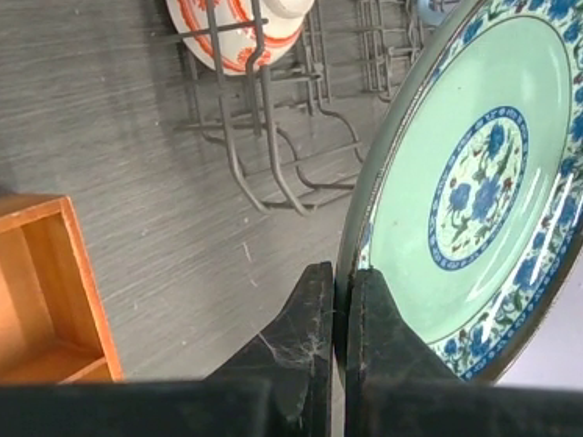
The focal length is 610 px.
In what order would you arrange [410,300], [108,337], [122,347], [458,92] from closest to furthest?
[458,92] < [410,300] < [108,337] < [122,347]

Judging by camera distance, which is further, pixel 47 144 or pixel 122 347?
pixel 122 347

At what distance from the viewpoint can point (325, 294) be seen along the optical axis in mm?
122

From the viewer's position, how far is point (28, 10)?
1.124 feet

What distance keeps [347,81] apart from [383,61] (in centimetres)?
6.5

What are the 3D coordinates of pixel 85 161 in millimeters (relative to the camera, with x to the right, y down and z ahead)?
(-121, -34, 373)

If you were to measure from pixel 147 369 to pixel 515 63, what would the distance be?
327 mm

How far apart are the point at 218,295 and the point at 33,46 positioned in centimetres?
21.0

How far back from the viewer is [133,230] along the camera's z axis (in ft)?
1.320

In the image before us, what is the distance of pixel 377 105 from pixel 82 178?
33.3 cm

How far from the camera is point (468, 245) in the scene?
0.196 m

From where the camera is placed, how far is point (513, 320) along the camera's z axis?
22.3 cm

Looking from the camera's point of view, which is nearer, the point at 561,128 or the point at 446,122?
the point at 446,122

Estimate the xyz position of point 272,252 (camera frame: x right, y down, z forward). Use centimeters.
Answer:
(-1.4, 2.7, 50.6)

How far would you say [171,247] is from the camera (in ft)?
1.398

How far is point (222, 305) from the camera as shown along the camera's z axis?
46.5 centimetres

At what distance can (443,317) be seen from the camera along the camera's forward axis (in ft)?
0.653

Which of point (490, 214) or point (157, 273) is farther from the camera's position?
point (157, 273)

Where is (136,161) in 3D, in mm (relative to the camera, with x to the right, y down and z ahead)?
(-98, -37, 401)

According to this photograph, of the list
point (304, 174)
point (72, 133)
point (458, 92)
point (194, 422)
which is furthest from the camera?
point (304, 174)

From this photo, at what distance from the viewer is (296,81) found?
19.83 inches

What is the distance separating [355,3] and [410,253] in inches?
18.12

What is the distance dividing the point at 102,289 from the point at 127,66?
14.0cm
